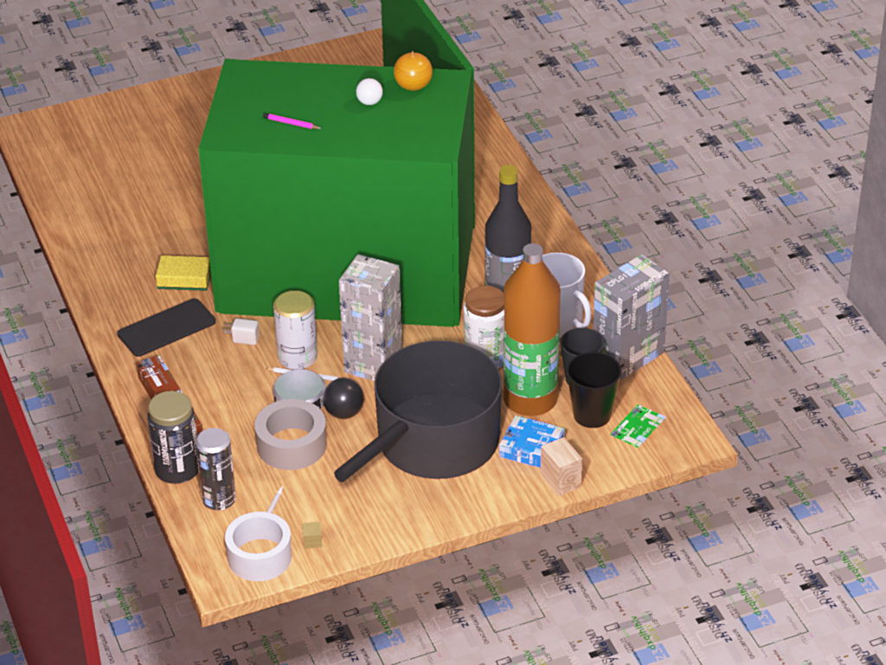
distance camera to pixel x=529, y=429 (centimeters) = 375
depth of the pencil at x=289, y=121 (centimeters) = 383
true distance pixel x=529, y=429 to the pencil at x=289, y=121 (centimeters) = 63
